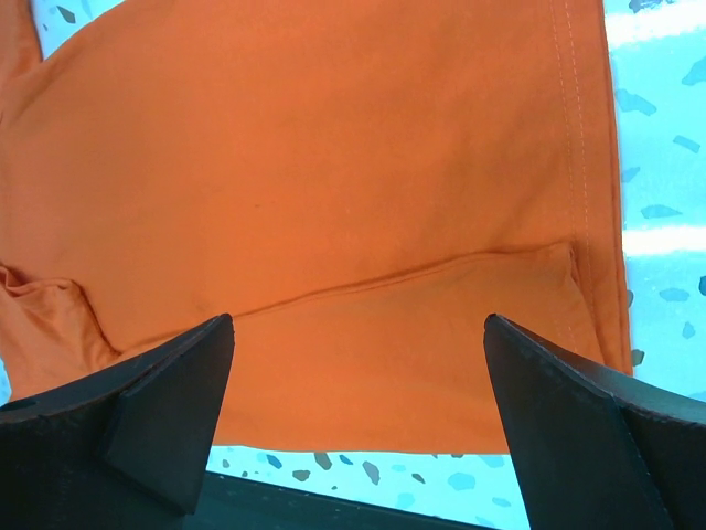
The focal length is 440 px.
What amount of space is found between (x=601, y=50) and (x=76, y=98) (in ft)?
1.121

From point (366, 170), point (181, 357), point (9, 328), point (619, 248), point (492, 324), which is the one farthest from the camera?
point (9, 328)

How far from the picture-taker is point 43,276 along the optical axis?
0.407 meters

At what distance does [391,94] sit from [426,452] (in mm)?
223

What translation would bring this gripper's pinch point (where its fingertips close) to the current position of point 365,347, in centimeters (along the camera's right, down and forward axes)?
(0.4, 3.1, 13.2)

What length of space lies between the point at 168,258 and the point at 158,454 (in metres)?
0.261

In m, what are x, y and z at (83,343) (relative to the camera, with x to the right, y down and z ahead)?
(-0.256, 0.066, 0.395)

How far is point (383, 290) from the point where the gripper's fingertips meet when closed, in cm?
11.5

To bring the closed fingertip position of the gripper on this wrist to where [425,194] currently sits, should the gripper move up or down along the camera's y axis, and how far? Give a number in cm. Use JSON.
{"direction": "up", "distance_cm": 5.9}

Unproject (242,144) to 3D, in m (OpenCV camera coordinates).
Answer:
(-0.075, -0.080, 0.271)

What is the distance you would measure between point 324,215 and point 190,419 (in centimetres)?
17.0

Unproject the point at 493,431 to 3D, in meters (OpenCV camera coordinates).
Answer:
(0.080, 0.097, 0.262)

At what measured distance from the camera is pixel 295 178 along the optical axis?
0.264m

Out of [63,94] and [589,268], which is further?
[63,94]

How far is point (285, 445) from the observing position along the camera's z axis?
1.121 feet

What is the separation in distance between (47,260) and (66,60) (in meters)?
0.183

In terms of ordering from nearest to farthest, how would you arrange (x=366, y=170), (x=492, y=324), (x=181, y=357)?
1. (x=181, y=357)
2. (x=492, y=324)
3. (x=366, y=170)

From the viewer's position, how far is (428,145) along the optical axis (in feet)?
0.740

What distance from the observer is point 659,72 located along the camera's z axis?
179 millimetres

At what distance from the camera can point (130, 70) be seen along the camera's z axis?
0.288 metres

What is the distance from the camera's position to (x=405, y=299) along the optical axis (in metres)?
0.259

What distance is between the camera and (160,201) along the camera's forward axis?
313 millimetres

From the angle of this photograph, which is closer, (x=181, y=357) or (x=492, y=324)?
(x=181, y=357)

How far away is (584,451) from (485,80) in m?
0.176

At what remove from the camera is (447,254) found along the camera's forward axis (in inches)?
9.45

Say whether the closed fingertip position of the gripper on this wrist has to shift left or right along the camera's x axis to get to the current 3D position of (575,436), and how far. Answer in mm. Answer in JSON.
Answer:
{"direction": "right", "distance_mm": 44}
